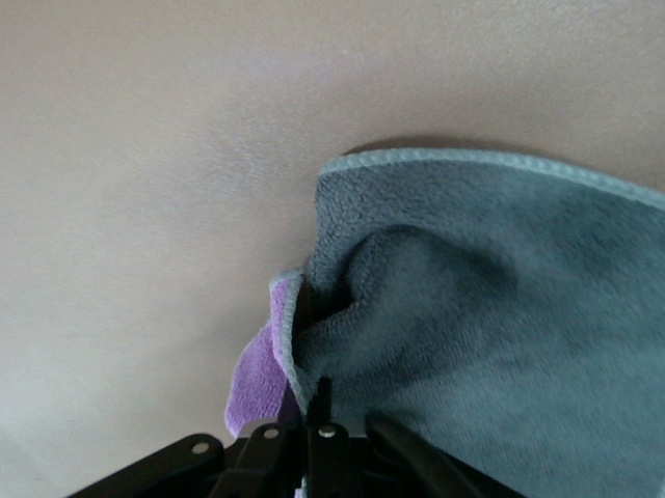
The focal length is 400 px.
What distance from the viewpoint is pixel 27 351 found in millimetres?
277

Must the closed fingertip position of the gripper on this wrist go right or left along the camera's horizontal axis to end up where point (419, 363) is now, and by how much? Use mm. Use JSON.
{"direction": "right", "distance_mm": 44}

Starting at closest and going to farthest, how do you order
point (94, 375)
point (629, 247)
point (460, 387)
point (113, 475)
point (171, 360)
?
point (113, 475) < point (629, 247) < point (460, 387) < point (171, 360) < point (94, 375)

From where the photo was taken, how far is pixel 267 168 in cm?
16.6

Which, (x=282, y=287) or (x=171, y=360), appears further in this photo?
(x=171, y=360)

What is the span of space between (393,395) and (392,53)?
0.128m

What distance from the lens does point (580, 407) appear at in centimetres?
15.6

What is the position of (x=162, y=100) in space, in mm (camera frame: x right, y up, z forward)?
(-73, 63, 168)

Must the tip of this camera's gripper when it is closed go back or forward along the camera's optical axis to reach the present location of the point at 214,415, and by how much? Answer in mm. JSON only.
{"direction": "forward", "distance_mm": 83}

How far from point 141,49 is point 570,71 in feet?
0.517

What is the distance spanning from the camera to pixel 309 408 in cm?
13.4

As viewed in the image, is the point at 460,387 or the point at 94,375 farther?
the point at 94,375

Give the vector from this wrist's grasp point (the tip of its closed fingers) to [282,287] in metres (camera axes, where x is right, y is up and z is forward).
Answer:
(-0.012, 0.044, 0.010)

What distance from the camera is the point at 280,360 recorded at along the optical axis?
0.152 m

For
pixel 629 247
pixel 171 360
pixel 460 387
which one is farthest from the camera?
pixel 171 360

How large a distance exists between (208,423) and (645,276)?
24.1cm

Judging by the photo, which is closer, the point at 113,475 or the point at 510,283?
the point at 113,475

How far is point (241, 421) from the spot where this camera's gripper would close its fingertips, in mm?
34

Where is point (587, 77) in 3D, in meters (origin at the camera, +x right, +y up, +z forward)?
(0.077, 0.053, 0.121)

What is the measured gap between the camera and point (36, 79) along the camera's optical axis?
0.601 feet

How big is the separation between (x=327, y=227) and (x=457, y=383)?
0.080 meters

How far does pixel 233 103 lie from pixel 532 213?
0.119 metres

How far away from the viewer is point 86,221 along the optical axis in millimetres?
211

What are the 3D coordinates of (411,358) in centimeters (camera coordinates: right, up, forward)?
(3.0, -4.3, 15.8)

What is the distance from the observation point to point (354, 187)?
0.147 meters

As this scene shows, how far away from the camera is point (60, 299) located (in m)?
0.243

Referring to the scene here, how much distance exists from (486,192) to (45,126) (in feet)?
0.671
